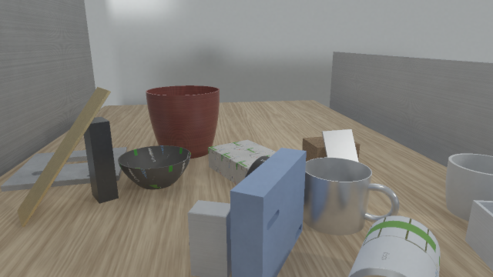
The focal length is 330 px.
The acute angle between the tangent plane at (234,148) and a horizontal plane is 0°.
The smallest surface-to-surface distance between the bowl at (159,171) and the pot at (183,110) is 0.049 m.
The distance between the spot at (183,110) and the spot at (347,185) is 0.395 m.
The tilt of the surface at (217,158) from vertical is 0°.
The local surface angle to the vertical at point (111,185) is 0°.
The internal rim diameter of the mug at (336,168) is 0.094 m.
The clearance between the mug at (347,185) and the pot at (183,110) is 0.297 m.
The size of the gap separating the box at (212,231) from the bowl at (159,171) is 0.196 m.
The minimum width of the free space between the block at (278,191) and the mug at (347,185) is 0.013 m.
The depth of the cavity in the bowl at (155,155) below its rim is 0.050 m.
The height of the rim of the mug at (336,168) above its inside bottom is 0.071 m.
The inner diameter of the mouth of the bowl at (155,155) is 0.127 m.
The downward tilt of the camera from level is 16°.
